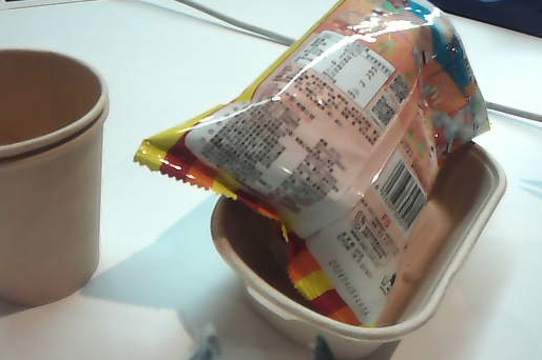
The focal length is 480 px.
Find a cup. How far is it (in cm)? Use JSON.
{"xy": [28, 183], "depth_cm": 17.4}
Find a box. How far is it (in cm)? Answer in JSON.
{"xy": [490, 185], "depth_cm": 28.8}
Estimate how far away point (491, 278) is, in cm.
28.8
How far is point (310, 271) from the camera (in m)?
0.216
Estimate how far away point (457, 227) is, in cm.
29.2
